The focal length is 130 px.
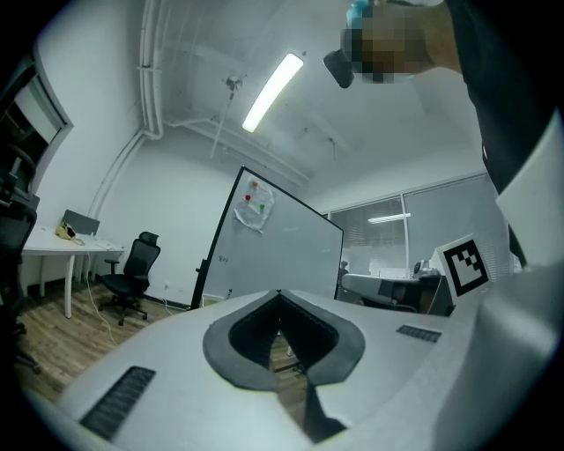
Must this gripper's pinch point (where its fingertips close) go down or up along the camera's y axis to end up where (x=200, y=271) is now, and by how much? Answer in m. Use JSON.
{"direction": "down", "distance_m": 0.161}

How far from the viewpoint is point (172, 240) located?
1.94 meters

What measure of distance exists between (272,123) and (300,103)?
673mm

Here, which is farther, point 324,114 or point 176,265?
point 176,265

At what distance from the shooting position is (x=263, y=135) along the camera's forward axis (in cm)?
240.9

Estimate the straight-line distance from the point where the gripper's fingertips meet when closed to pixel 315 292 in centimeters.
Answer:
104.7

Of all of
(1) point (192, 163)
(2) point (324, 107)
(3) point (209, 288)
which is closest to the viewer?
(3) point (209, 288)

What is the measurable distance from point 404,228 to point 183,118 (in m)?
4.04

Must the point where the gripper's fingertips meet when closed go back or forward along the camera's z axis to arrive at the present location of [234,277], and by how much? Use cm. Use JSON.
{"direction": "forward", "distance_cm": 53.8}

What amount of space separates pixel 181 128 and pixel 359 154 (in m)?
3.67

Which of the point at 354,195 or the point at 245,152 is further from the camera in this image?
the point at 245,152

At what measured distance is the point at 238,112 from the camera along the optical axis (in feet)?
6.35

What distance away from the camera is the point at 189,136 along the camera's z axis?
2148 millimetres

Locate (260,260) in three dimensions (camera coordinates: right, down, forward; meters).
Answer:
(-0.114, 0.198, 0.747)

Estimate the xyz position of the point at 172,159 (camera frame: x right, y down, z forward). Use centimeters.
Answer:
(-204.3, -125.5, 195.6)

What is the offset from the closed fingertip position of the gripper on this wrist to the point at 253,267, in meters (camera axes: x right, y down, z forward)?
(-0.158, 0.178, 0.607)

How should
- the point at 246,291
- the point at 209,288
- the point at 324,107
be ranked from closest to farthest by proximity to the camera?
the point at 209,288 < the point at 246,291 < the point at 324,107

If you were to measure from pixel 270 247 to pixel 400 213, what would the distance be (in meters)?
1.82

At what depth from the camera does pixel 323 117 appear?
1827mm

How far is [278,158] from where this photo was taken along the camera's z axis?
2712mm

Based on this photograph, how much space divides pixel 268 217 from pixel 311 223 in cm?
40.4

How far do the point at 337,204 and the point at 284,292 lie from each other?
8.274 feet

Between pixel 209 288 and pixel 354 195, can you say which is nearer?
pixel 209 288

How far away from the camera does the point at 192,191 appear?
2198 millimetres

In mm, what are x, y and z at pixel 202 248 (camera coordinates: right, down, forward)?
(-1443, 424, 2241)

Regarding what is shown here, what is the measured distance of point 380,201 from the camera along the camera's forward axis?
1.71 metres

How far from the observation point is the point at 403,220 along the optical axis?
138.9 cm
